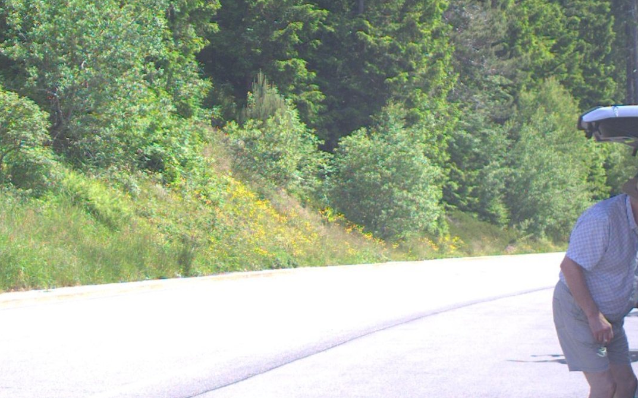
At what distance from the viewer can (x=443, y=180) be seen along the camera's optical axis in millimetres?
73060

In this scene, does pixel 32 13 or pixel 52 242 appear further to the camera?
pixel 32 13

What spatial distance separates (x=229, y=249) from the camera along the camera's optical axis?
176 ft

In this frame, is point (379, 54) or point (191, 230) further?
point (379, 54)

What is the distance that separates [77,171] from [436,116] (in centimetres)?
3285

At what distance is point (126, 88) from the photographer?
5109 cm

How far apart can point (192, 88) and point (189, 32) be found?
7.54 ft

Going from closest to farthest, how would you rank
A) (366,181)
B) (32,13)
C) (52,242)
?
1. (52,242)
2. (32,13)
3. (366,181)

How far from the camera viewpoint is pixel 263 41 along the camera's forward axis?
78.3 m

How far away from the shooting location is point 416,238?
72915 millimetres

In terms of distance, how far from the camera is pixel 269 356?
19.8 m

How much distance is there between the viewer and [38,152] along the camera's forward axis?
4659 centimetres

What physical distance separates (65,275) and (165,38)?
496 inches

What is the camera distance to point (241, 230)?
5547 cm

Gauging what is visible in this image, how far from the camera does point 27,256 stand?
4074 cm

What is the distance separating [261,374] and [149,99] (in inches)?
1477

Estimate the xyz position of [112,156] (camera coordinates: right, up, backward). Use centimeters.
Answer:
(-552, 113, -5421)

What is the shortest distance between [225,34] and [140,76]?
968 inches

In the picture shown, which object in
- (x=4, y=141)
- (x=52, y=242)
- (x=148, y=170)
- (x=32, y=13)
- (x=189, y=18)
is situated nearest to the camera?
(x=52, y=242)

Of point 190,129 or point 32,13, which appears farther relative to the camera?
point 190,129

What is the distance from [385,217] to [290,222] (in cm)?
1371

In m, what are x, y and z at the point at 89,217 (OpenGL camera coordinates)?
(-5.23, -0.40, -46.30)

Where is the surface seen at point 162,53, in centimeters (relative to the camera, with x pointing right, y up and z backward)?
(-389, 357, -5047)
